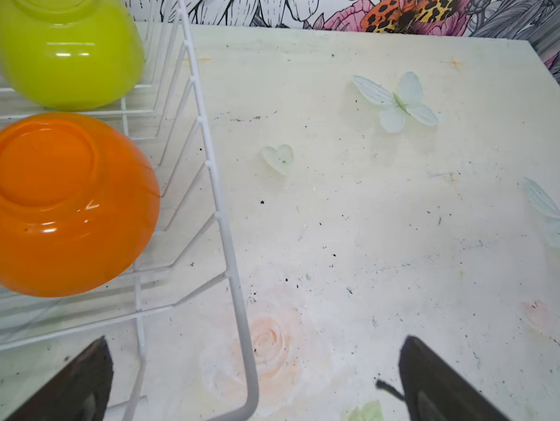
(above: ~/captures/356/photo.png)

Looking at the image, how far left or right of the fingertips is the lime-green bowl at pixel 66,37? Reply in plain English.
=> To line the gripper up with the lime-green bowl at pixel 66,37, it needs to move 0.133 m to the left.
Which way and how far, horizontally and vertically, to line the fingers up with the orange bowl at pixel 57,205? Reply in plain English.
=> The gripper is lined up with the orange bowl at pixel 57,205 once it moves 0.105 m to the left and 0.006 m up.
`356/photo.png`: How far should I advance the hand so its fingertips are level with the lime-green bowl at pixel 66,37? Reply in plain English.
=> Along where the gripper points, the separation between its tips and the lime-green bowl at pixel 66,37 is 0.176 m.
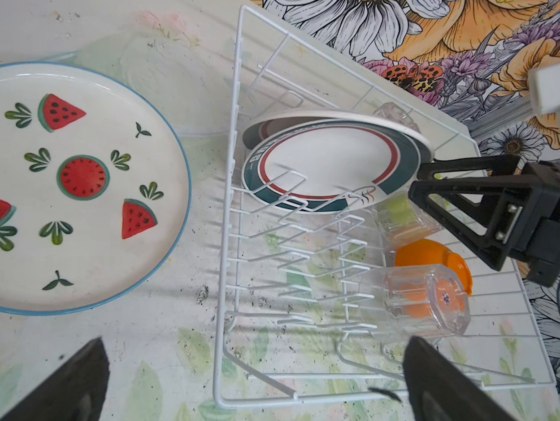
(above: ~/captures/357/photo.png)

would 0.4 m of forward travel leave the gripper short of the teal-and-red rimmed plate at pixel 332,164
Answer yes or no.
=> No
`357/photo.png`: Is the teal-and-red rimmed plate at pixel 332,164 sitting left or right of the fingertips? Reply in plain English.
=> To reach the teal-and-red rimmed plate at pixel 332,164, the hand has to go right.
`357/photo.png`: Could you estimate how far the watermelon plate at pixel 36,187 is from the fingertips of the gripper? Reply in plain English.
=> The gap between the jaw tips and the watermelon plate at pixel 36,187 is about 0.239 m.
